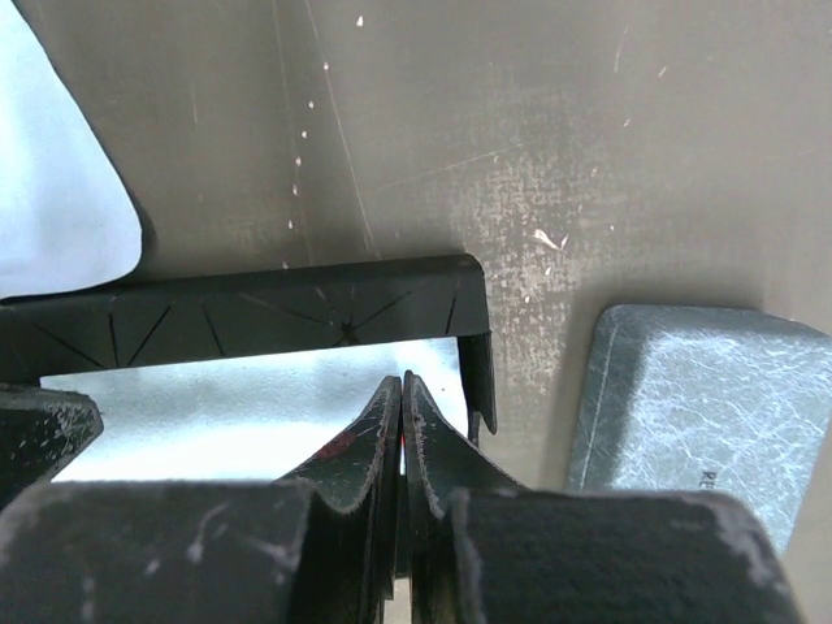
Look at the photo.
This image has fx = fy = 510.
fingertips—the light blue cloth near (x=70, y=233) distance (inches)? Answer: 4.6 in
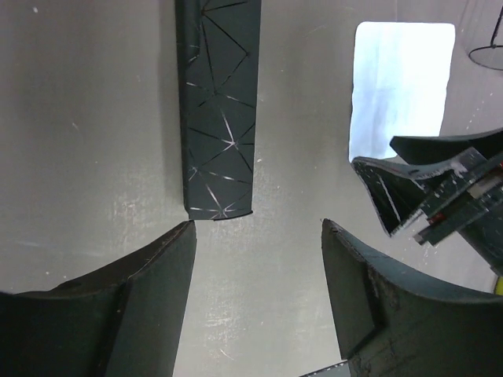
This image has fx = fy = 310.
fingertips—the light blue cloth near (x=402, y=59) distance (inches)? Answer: 10.5 in
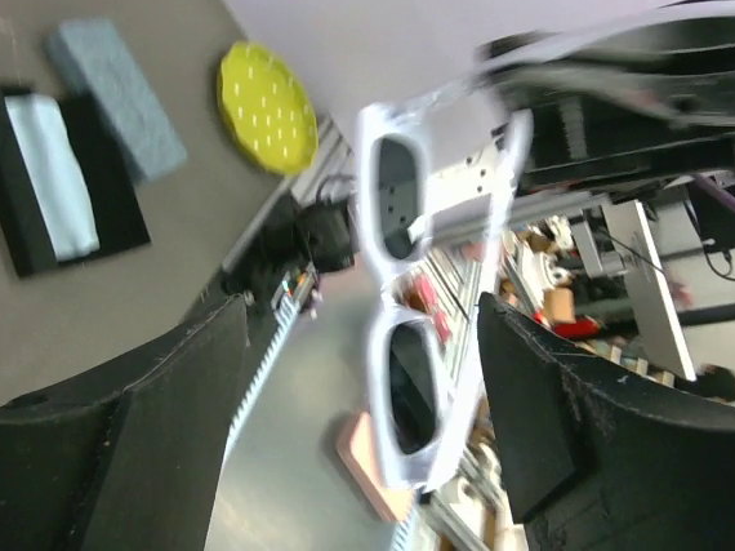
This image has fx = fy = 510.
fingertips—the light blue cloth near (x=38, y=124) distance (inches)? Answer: 16.9 in
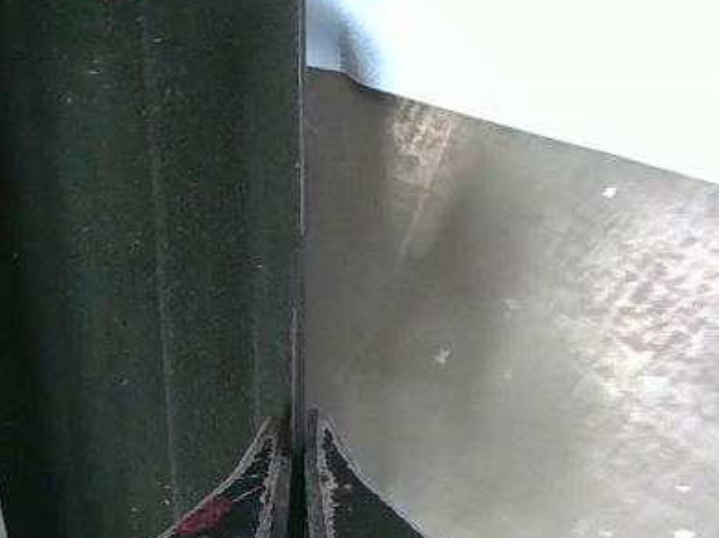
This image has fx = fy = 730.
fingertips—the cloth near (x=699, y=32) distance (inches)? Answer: 4.1 in
